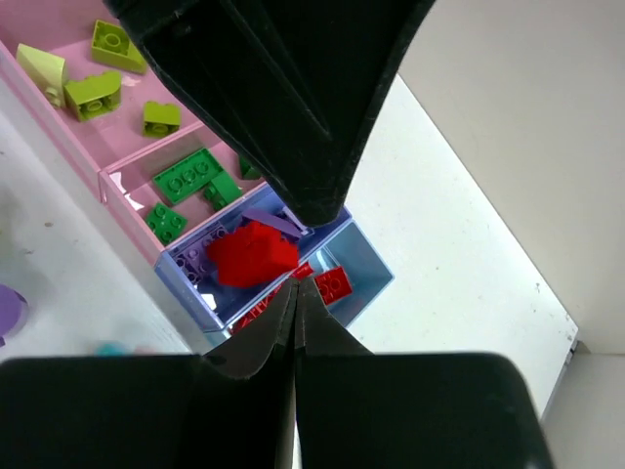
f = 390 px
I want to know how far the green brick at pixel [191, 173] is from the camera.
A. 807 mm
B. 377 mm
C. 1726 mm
B
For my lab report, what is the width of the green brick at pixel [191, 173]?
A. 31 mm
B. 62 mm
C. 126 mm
A
